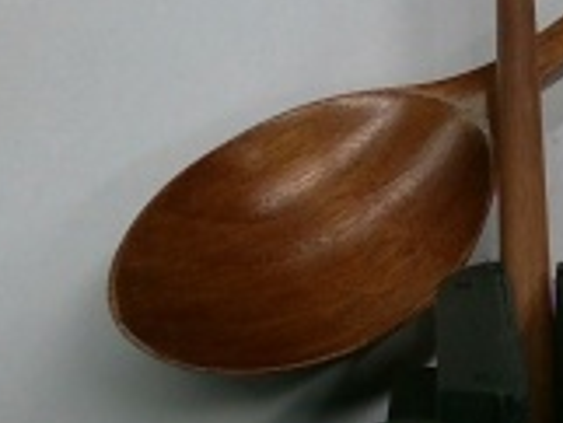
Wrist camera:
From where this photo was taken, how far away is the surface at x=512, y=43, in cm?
14

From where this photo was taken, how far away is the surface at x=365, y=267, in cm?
11

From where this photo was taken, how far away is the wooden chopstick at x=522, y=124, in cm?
12

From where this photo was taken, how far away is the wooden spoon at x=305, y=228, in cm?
12

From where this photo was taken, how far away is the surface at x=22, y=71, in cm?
16

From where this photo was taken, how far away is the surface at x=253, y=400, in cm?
12

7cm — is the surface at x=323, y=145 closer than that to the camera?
no

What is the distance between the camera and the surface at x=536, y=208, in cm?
11

